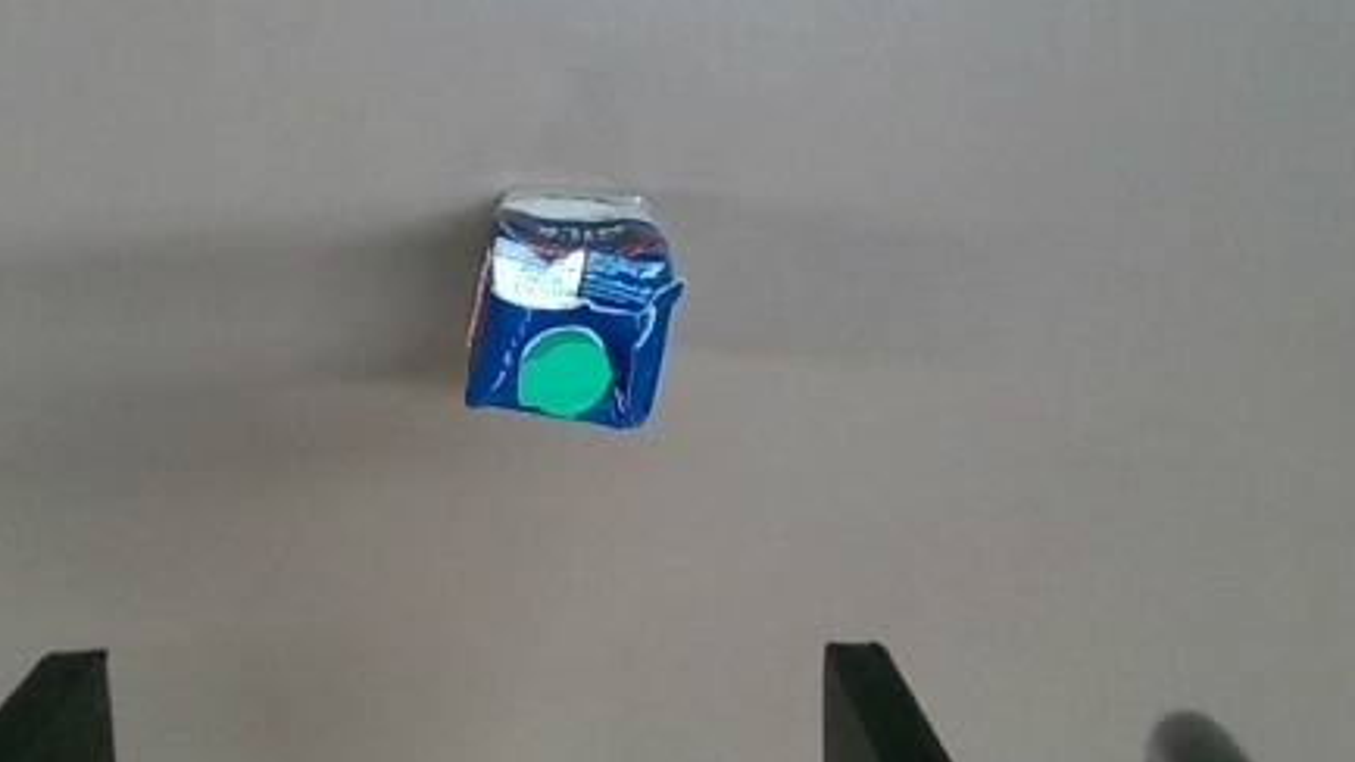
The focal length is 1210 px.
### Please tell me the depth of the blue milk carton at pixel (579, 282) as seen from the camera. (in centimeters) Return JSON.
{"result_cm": 43.1}

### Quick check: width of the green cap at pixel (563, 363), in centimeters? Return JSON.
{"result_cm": 3.3}

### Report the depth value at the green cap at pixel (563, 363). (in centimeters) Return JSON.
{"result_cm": 43.2}

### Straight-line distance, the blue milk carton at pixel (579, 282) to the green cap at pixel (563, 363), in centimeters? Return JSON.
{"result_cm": 3.0}

